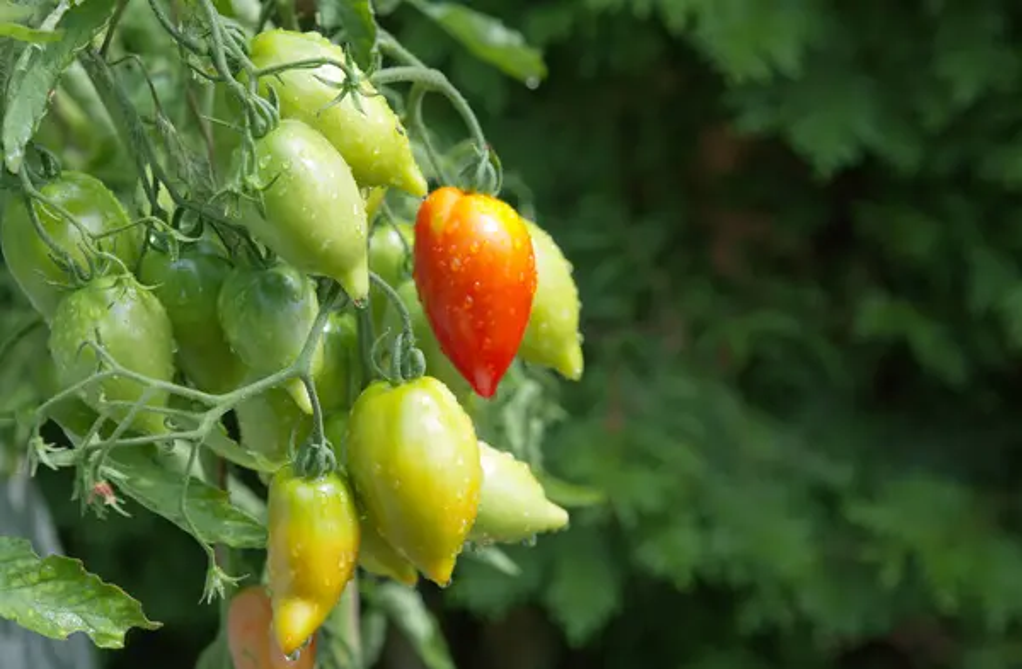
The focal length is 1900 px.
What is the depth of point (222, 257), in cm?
60.8
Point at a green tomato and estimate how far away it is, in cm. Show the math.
Location: (416, 470)
Opposite edges: (396, 387), (442, 586)
Apparent size = sqrt((442 - 396)**2 + (586 - 387)**2) = 204 px
Real size ~ 6.2 cm
Depth = focal length * real size / apparent size = 1900 * 6.2 / 204 = 57.7 cm
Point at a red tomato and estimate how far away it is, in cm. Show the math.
Location: (474, 281)
Opposite edges: (460, 191), (491, 395)
Apparent size = sqrt((491 - 460)**2 + (395 - 191)**2) = 206 px
Real size ~ 6.5 cm
Depth = focal length * real size / apparent size = 1900 * 6.5 / 206 = 60.0 cm
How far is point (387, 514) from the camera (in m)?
0.57
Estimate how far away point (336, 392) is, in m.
0.62
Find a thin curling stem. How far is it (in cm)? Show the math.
Location: (460, 108)
Opposite edges: (407, 67), (501, 179)
Apparent size = sqrt((501 - 407)**2 + (179 - 67)**2) = 146 px
Real size ~ 4.7 cm
Depth = focal length * real size / apparent size = 1900 * 4.7 / 146 = 61.2 cm
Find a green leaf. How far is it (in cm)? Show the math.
Location: (198, 501)
Opposite edges: (108, 460), (264, 543)
Apparent size = sqrt((264 - 108)**2 + (543 - 460)**2) = 177 px
Real size ~ 5.6 cm
Depth = focal length * real size / apparent size = 1900 * 5.6 / 177 = 60.1 cm
